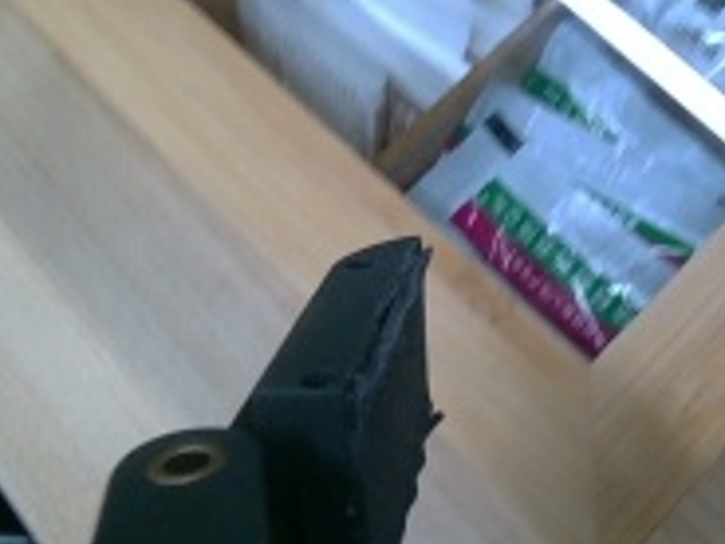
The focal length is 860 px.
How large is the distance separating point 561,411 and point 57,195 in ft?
0.621

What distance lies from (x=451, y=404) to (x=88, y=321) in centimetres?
14.9

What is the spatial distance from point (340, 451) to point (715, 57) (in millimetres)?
130

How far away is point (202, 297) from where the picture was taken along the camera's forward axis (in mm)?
249

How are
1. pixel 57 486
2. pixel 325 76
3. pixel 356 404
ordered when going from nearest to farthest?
pixel 356 404 < pixel 325 76 < pixel 57 486

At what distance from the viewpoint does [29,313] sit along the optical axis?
0.261m

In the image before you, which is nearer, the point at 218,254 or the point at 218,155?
the point at 218,155

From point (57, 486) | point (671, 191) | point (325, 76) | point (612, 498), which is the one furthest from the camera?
point (57, 486)

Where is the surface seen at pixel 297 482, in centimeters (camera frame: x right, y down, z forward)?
(-0.5, 1.7, 7.2)

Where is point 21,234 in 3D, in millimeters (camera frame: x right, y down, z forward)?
(-95, -11, 270)

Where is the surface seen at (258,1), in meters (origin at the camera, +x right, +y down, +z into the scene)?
(-0.022, -0.060, 0.197)

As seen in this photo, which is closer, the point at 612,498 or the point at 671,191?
the point at 612,498

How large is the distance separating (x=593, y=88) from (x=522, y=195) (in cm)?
2.7

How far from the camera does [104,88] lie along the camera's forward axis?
0.568ft

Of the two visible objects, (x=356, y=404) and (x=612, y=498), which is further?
(x=612, y=498)

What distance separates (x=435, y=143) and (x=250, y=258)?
93 mm

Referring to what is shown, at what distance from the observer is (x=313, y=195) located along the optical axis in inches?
5.94

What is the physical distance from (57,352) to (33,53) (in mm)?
99

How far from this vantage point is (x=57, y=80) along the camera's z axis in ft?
0.934

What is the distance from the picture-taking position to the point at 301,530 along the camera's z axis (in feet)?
0.241

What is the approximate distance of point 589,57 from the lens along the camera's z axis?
0.167 m

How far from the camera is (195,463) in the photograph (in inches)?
2.82

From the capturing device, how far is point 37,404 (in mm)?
251
